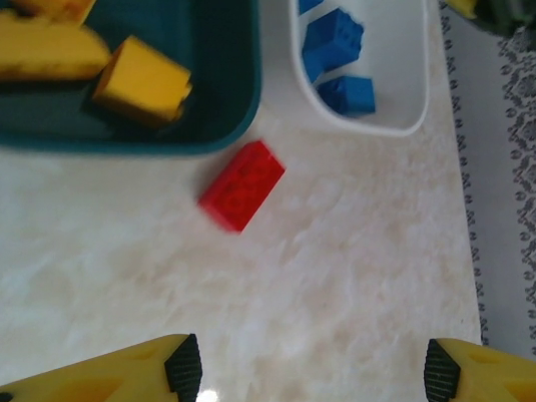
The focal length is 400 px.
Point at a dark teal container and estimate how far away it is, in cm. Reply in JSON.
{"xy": [226, 118], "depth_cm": 24.2}
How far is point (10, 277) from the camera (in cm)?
20.3
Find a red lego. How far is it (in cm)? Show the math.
Position in the image: (241, 184)
Edges: (214, 221), (272, 153)
Apparent size = sqrt((272 - 214)^2 + (221 - 153)^2) = 89 px
True size ≈ 6.5 cm
Depth = focal length * true size / apparent size = 400 * 6.5 / 89 = 29.2 cm
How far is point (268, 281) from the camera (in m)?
0.314
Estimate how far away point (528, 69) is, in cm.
52.4
